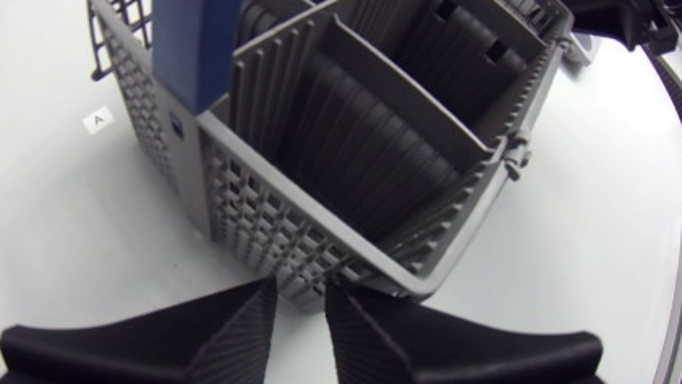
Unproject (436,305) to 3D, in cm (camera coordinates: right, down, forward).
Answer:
(5.7, 6.6, 20.5)

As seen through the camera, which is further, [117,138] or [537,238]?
[537,238]

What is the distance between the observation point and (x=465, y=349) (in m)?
0.05

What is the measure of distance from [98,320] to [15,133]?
0.442 ft

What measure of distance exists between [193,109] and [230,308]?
0.05 meters

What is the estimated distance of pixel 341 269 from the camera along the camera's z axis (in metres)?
0.10

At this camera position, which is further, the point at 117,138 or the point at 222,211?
the point at 117,138

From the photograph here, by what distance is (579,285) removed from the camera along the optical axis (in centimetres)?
24.8

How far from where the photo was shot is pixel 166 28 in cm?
7.1

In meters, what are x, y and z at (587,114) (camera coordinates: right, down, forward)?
(0.290, -0.089, 0.352)

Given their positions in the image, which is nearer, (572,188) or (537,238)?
(537,238)

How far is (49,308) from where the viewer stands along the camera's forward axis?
0.452 ft

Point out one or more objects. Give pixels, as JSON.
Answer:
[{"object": "basket", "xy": [350, 185]}, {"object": "handle", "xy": [204, 8]}]

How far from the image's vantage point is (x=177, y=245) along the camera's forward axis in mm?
174

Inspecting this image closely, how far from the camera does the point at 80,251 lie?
0.509 ft

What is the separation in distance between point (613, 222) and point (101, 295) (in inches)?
16.60

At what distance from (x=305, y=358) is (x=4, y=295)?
0.558 ft

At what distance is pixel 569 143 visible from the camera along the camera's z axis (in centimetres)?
31.4
